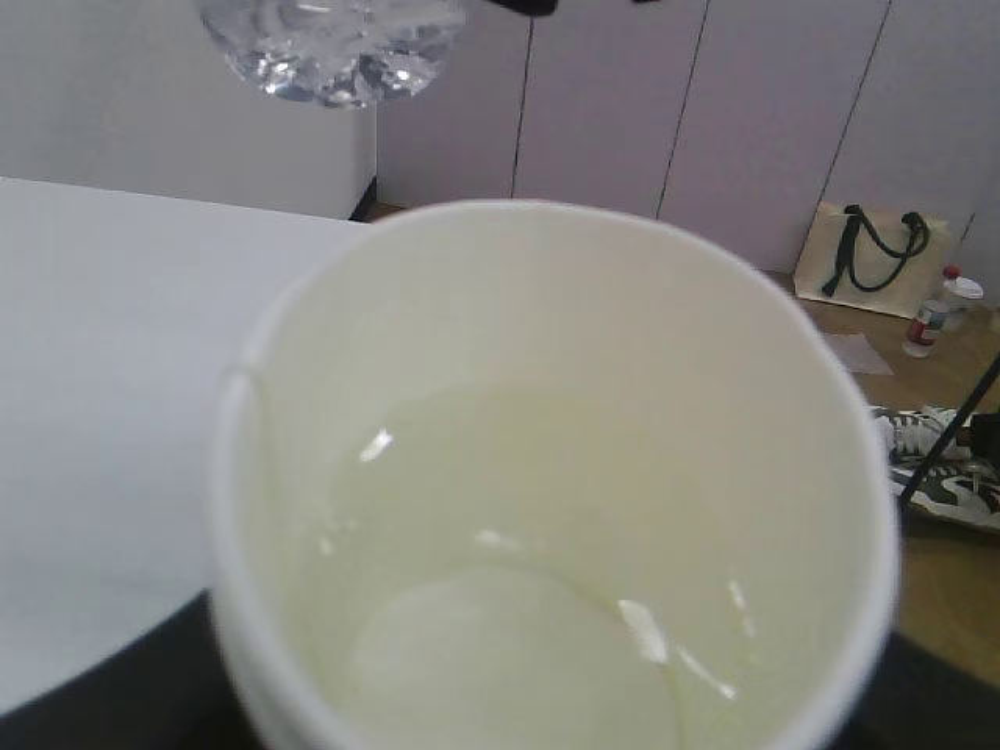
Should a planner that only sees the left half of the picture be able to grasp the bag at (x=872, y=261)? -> No.
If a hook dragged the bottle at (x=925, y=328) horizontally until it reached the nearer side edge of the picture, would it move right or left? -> Right.
